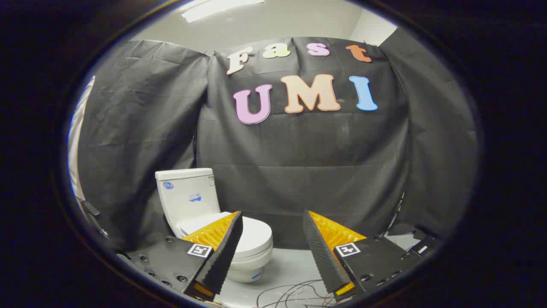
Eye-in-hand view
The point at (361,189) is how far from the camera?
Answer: Roughly 29.6 in.
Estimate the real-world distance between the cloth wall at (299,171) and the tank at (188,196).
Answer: Roughly 26.1 in.
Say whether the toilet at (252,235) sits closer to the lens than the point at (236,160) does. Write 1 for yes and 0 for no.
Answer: 1
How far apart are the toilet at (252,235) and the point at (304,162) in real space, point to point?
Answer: Roughly 21.5 in.
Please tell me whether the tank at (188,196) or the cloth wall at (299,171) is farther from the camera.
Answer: The cloth wall.
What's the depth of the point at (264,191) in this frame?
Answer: Roughly 35.1 in.
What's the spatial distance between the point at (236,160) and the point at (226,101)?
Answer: Roughly 21.0 in.
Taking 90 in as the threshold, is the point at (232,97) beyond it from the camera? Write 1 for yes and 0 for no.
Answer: 0
